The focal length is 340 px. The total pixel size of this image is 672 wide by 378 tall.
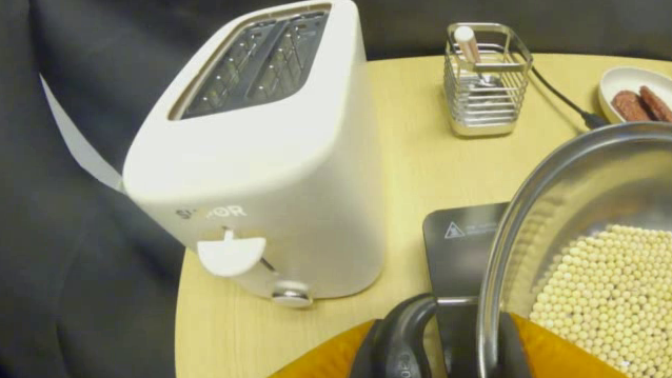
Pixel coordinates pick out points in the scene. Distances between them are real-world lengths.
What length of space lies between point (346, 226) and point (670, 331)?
8.54 inches

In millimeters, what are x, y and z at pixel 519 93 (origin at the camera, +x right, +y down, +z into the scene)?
(184, -113, 293)

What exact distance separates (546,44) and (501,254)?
482 millimetres

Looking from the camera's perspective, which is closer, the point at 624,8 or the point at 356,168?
the point at 356,168

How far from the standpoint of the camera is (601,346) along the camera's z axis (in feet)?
0.41

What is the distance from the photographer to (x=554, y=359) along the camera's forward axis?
7.9 cm

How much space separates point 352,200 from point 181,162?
8.2 centimetres

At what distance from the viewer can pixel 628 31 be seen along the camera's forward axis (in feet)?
1.11

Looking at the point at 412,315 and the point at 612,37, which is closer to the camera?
the point at 412,315

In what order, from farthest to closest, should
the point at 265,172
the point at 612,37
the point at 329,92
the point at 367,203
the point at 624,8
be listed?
the point at 612,37 > the point at 624,8 > the point at 367,203 > the point at 329,92 > the point at 265,172

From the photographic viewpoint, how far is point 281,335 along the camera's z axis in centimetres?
23.6

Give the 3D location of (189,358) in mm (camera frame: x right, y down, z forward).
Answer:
(-137, 159, 232)

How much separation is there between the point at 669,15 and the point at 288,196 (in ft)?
2.21

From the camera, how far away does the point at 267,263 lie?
18.2 centimetres

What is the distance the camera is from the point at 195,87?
0.597ft

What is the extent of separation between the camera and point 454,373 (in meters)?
0.15

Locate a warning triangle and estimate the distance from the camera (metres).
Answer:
[455, 230], 0.216 metres

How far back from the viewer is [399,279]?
0.25m
